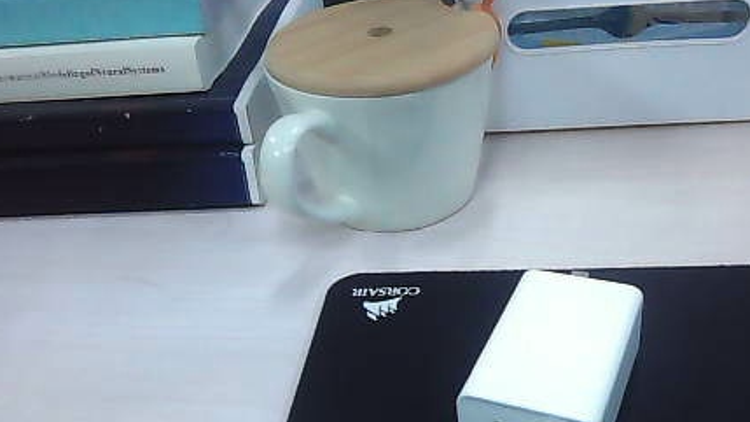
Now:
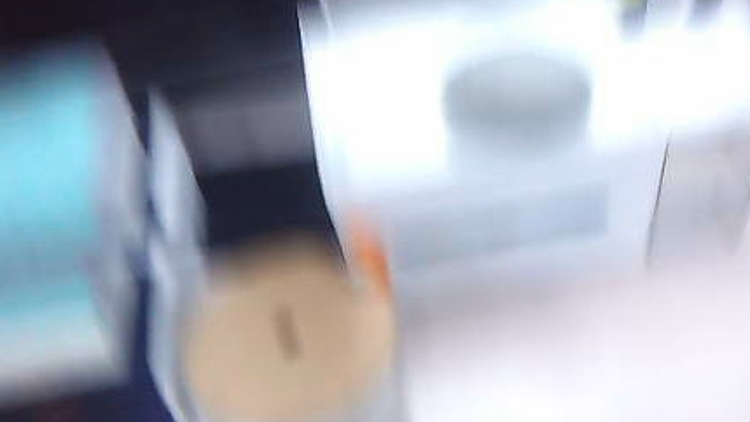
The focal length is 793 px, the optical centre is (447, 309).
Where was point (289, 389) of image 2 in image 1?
[366, 57]
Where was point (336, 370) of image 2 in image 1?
[420, 49]
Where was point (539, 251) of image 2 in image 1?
[659, 68]
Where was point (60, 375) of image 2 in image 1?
[140, 90]
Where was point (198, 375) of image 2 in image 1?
[275, 49]
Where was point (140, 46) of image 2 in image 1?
out of view
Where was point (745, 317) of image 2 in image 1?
out of view
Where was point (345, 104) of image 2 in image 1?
out of view
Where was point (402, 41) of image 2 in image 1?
out of view
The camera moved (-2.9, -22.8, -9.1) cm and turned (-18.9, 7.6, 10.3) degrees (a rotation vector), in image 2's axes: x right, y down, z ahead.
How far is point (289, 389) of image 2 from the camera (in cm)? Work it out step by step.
Match in image 1: (366, 57)
Lens distortion: small
Corrected for the turn = (366, 57) rotated by (18.9, -7.6, -10.3) degrees = (151, -256)
Disparity in y = -256 - 389 = -645 px
Pixels from centre = -256 - 309 = -565 px
Depth = (focal length × move down - pixels from centre × move ahead) / disparity = (793 × (-22.8) - (-565) × (-9.1)) / (-645) = (-18080.4 - 5141.5) / (-645) = -23221.9 / (-645) = 36.0 cm
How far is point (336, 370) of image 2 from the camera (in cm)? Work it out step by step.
Match in image 1: (420, 49)
Lens distortion: small
Corrected for the turn = (420, 49) rotated by (18.9, -7.6, -10.3) degrees = (214, -275)
Disparity in y = -275 - 370 = -645 px
Pixels from centre = -275 - 309 = -584 px
Depth = (focal length × move down - pixels from centre × move ahead) / disparity = (793 × (-22.8) - (-584) × (-9.1)) / (-645) = (-18080.4 - 5314.4) / (-645) = -23394.8 / (-645) = 36.3 cm
